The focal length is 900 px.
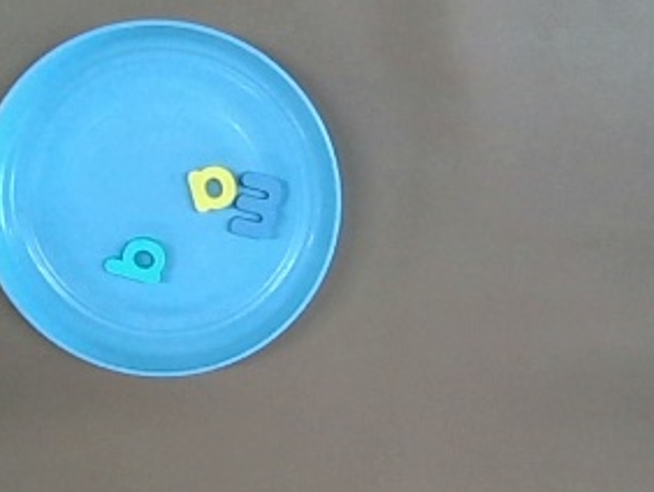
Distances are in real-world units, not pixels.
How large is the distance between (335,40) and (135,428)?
25.9 cm

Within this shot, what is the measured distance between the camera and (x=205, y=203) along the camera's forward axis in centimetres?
51.4

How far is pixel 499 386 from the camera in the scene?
1.844 feet

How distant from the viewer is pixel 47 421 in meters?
0.54

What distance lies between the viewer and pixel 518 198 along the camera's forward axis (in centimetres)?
54.1

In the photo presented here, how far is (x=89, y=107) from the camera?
0.50m

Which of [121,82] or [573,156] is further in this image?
[573,156]

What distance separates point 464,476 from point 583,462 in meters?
0.08

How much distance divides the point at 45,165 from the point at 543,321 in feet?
1.02

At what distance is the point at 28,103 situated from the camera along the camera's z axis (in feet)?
1.60

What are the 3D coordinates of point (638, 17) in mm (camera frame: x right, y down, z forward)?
(185, -135, 529)

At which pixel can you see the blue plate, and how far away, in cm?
[91, 154], 50.8 cm

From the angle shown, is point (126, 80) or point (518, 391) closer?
point (126, 80)

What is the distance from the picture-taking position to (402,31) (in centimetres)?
51.7

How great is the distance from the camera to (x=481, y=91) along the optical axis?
52.8cm

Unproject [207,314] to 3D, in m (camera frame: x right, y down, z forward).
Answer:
(-0.070, 0.040, 0.530)

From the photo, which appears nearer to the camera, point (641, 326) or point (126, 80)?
point (126, 80)

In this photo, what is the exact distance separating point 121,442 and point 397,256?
0.660ft
